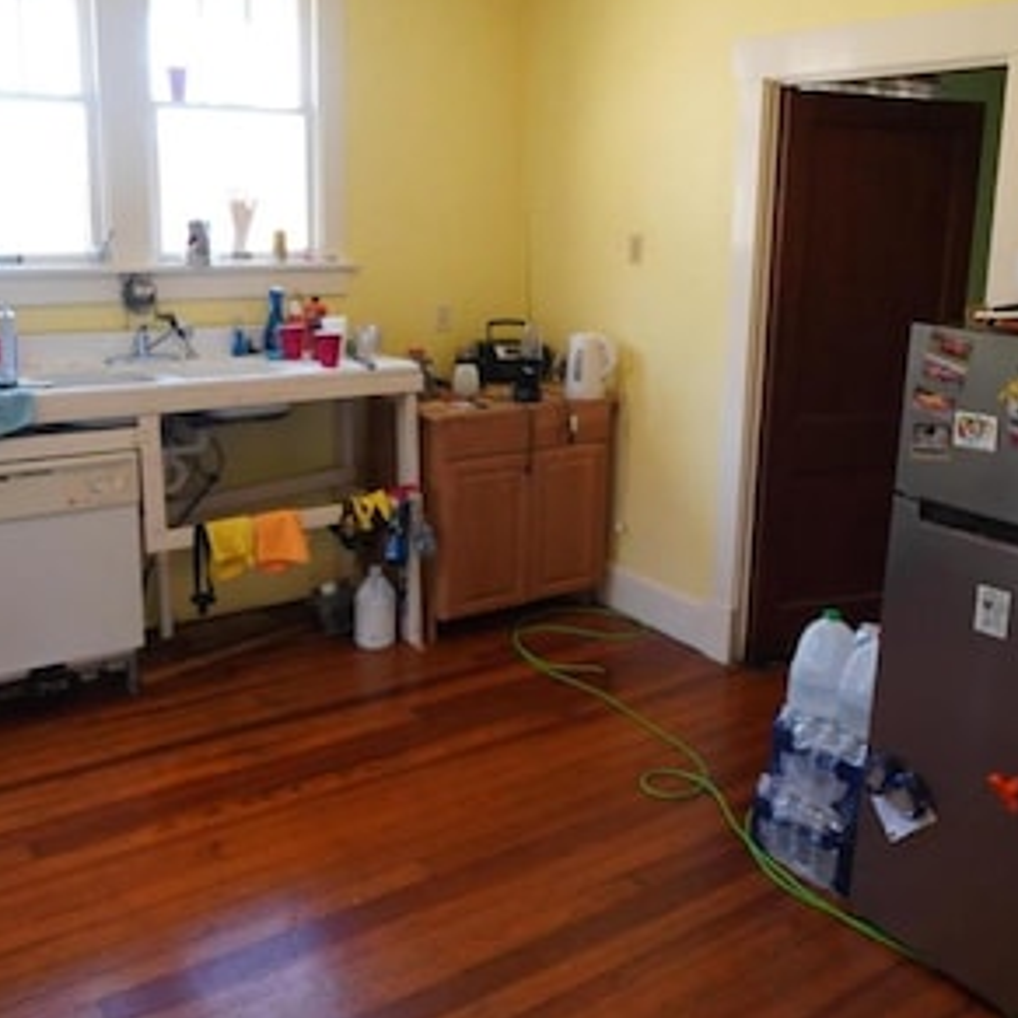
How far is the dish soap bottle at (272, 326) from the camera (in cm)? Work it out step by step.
Endpoints: (278, 285), (269, 357)
Physical span ≈ 26.1 cm
Span in pixels = sqrt((278 - 269)^2 + (357 - 285)^2) = 73 px
Focal length ≈ 1070 px
Depth = focal length * physical span / span in pixels = 1070 * 26.1 / 73 = 382.6 cm
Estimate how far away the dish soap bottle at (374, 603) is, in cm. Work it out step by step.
Endpoints: (375, 564), (374, 652)
Physical span ≈ 31.3 cm
Span in pixels = sqrt((375 - 374)^2 + (652 - 564)^2) = 88 px
Depth = focal length * physical span / span in pixels = 1070 * 31.3 / 88 = 380.6 cm
